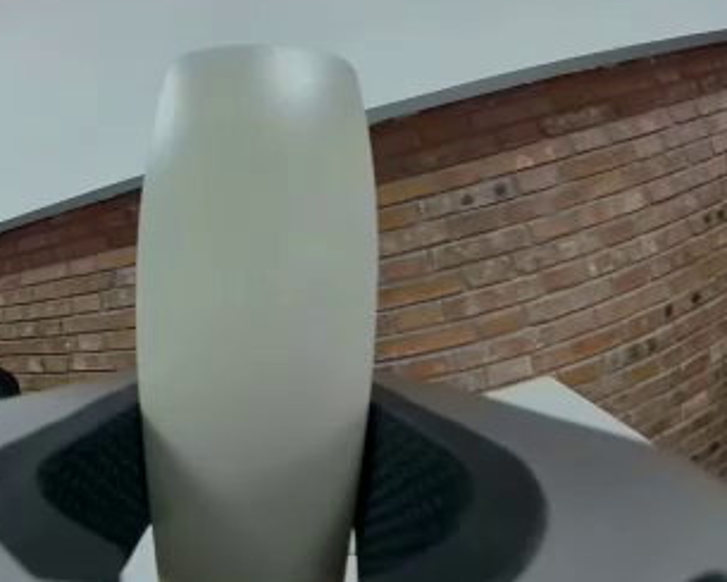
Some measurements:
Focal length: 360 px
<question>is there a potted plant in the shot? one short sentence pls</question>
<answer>No, there's no potted plant in view.</answer>
<question>How far off is the point at (256, 349) from whoever took this picture? Give it in cm.</question>
<answer>7.7 cm</answer>
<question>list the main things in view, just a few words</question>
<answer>pale rounded object, gripper fingers, brick wall</answer>
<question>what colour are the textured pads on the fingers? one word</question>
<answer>black</answer>
